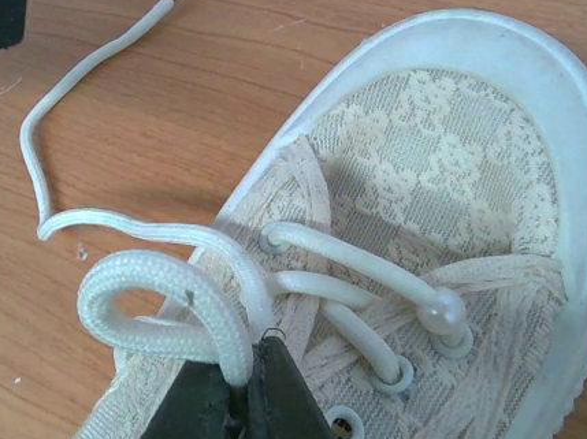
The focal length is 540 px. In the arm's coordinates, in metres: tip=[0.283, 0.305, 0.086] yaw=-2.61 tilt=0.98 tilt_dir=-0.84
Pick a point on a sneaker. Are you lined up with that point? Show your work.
Sneaker: pixel (426, 229)
Where the gripper would land if lowered vertically: (236, 369)
Offset right in the image ≈ 0.038 m
Offset up in the image ≈ 0.038 m
Image right, in the arm's axes = (cos(yaw), sin(yaw)) = (cos(-2.61), sin(-2.61)) = (-0.862, -0.507)
Image up, in the arm's axes = (-sin(yaw), cos(yaw)) = (0.507, -0.862)
Move = offset right × image right + offset up × image up = 0.038 × (-0.862, -0.507) + 0.038 × (0.507, -0.862) = (-0.013, -0.052) m
Goal = tip + move = (0.283, 0.305) + (-0.013, -0.052) = (0.270, 0.253) m
Length of the move = √((-0.013)² + (-0.052)²) = 0.054 m
Lined up (within 0.02 m)? 0.054 ≥ 0.02, so no
